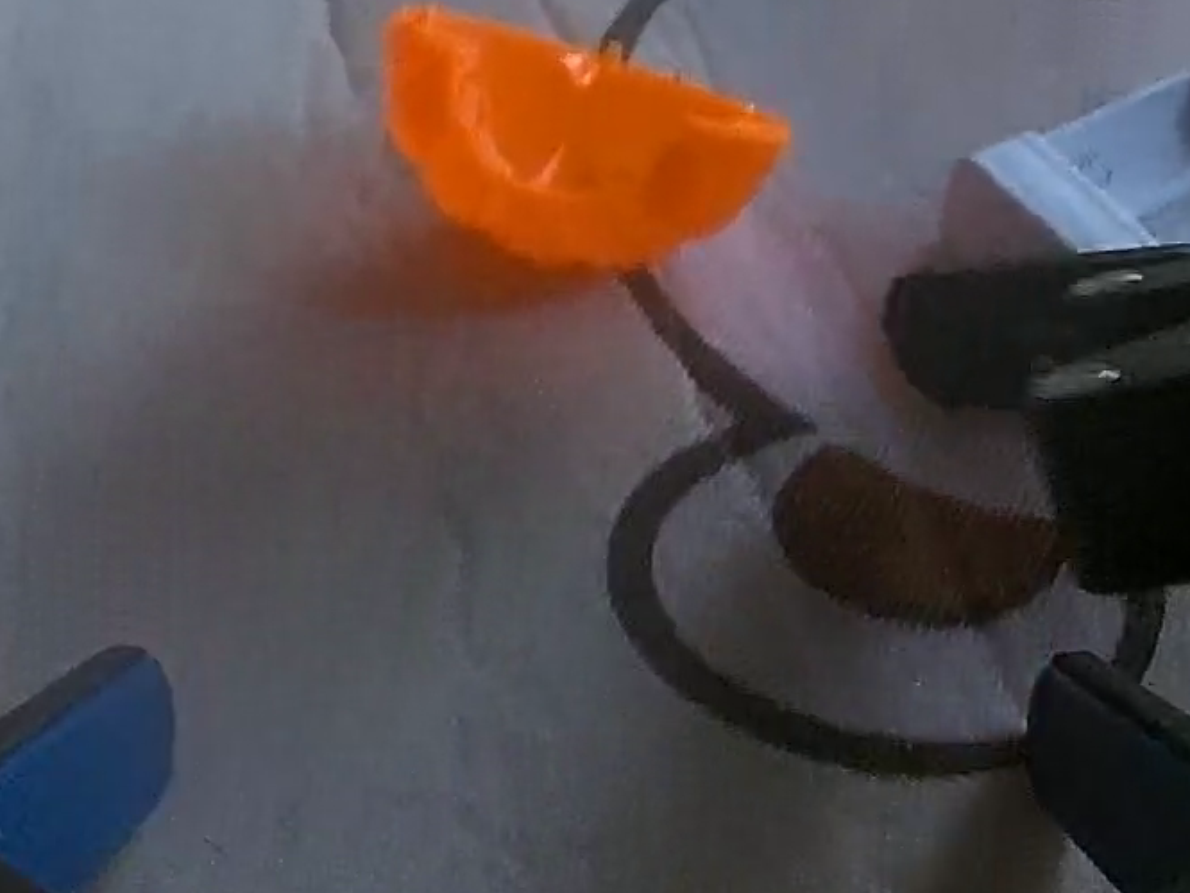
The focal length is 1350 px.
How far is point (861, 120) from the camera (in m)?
0.230
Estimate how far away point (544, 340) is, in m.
0.195
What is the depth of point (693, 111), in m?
0.185
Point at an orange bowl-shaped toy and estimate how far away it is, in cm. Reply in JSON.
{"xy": [575, 156], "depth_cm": 18.8}
